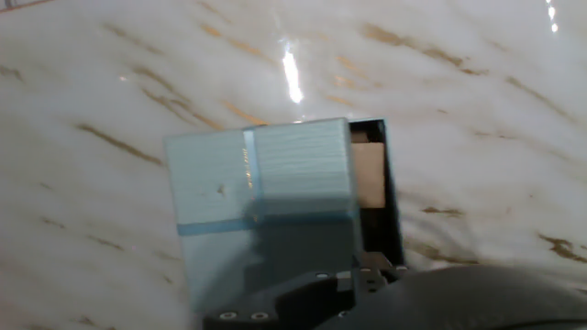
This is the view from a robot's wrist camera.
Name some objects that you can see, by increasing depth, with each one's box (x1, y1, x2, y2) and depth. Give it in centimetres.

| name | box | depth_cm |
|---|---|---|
| light blue gift box | [165, 118, 361, 312] | 33.2 |
| beige cardboard piece | [351, 143, 385, 208] | 35.5 |

